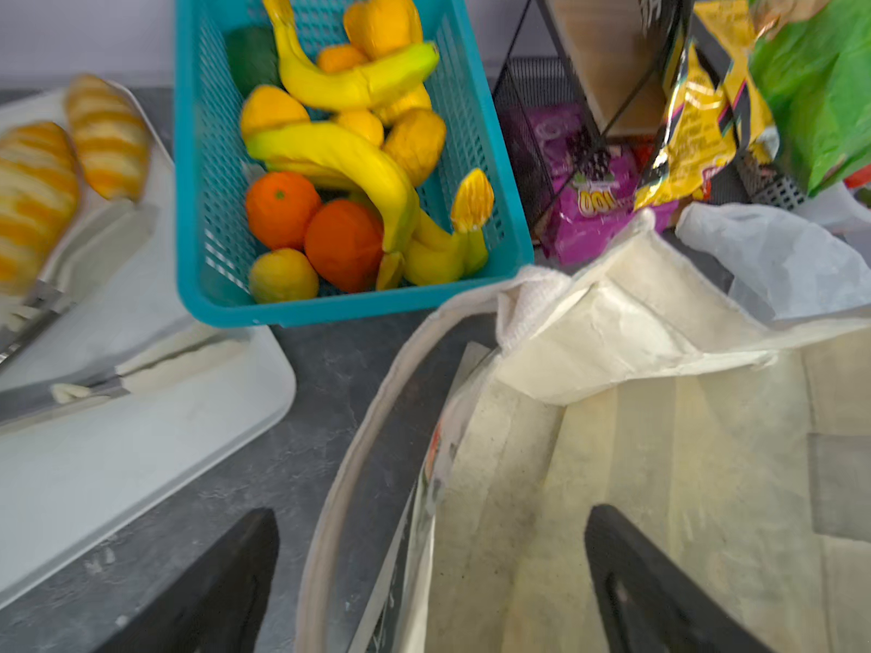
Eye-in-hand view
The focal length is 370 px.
What side-to-side motion aligns the claw with the teal basket located at x=220, y=250? A rough figure will do. Reply in plain English.

16 centimeters left, roughly.

Should the gripper go up or down in the onboard camera view so it's aimed squarely at the purple snack pack located at x=590, y=209? Reply in plain English.

Up, in its own frame.

Relative to the gripper, how far over to the left or right is the white tray located at x=2, y=511? A rough figure will do. Reply in plain English.

Roughly 31 centimeters left.

What's the left-right separation from the fingertips to the purple snack pack located at x=590, y=209? A rough figure will do. Reply in plain English.

Something like 17 centimeters right.

How far to go forward till I'm level with the white tray located at x=2, y=511? A rough figure will do. Reply in plain English.

Close to 13 centimeters.

